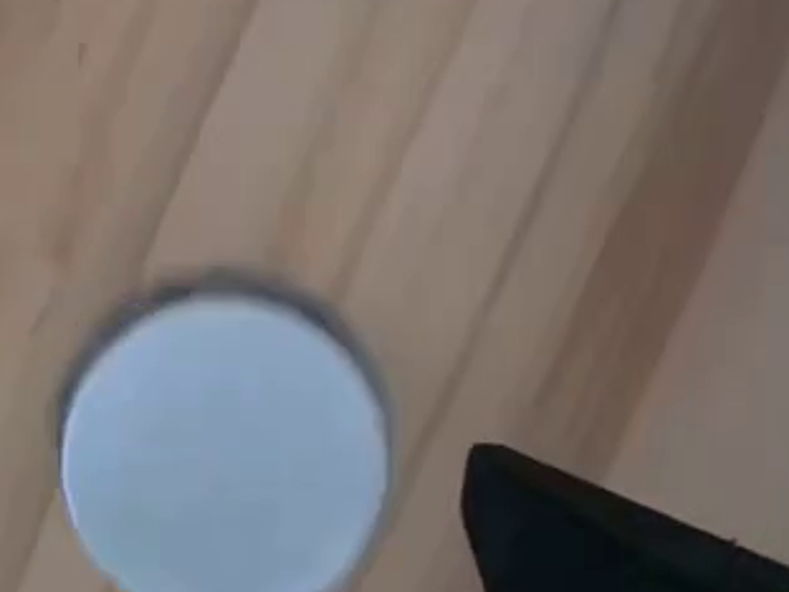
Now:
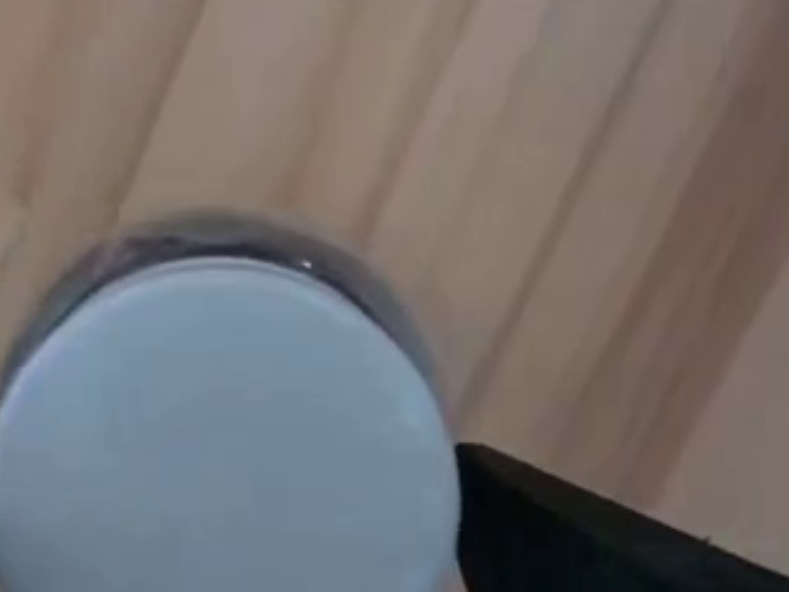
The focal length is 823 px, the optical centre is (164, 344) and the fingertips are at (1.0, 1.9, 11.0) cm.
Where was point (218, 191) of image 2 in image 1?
[223, 254]
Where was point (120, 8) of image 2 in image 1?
[143, 110]
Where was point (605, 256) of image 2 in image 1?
[540, 307]
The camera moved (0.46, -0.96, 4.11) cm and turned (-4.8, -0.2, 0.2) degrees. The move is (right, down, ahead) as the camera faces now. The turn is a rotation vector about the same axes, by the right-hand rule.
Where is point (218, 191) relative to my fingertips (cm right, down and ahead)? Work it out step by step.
Match in image 1: (223, 254)
Lens distortion: small
Corrected for the turn = (223, 254) rotated by (4.8, 0.2, -0.2) degrees = (226, 183)
Shift in x = 226 - 218 = 8 px, too small to triangulate
Estimated depth: about 19.3 cm
Right of the camera = (x - centre x) * depth / focal length = (218 - 164) * 19.3 / 823 = 1.3 cm
Down from the camera = (y - centre y) * depth / focal length = (191 - 344) * 19.3 / 823 = -3.6 cm
From the fingertips = (right, down, depth) - fingertips = (1.3, -3.6, 19.3) - (1.0, 1.9, 11.0) = (0.3, -5.5, 8.3) cm
Between the fingers? no
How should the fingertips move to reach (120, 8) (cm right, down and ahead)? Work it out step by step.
Match in image 1: (143, 110)
Lens distortion: small
Corrected for the turn = (143, 110) rotated by (4.8, 0.2, -0.2) degrees = (144, 34)
Shift in y = 34 - 8 = 26 px
Pixels from centre = 34 - 344 = -310 px
Depth = (focal length * move down - pixels from centre * move ahead) / shift = (823 * (-0.96) - (-310) * 4.11) / 26 = (-790.08 - (-1274.1)) / 26 = 484.02 / 26 = 18.6 cm
Right of the camera = (x - centre x) * depth / focal length = (120 - 164) * 18.6 / 823 = -1.0 cm
Down from the camera = (y - centre y) * depth / focal length = (8 - 344) * 18.6 / 823 = -7.6 cm
From the fingertips = (right, down, depth) - fingertips = (-1.0, -7.6, 18.6) - (1.0, 1.9, 11.0) = (-2.0, -9.5, 7.6) cm
Between the fingers? no
